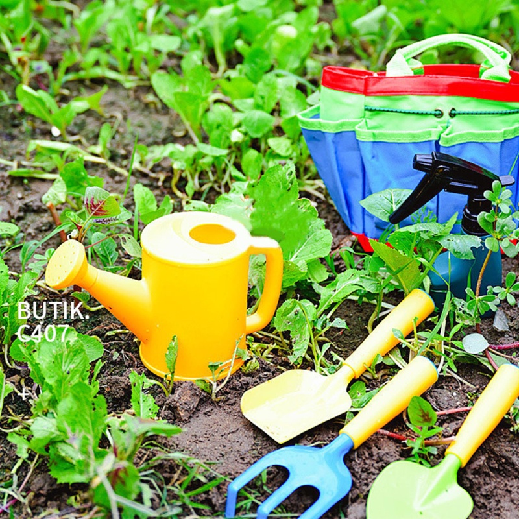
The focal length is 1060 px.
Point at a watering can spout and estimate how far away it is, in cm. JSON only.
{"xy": [102, 287], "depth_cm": 91.7}
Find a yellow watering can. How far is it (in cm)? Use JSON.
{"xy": [183, 289], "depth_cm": 90.1}
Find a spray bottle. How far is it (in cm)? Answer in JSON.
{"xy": [476, 204], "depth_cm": 97.4}
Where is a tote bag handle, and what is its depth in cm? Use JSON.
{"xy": [460, 40], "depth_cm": 107.3}
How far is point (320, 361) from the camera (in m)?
0.99
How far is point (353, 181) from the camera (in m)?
1.11
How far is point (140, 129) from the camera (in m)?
1.39
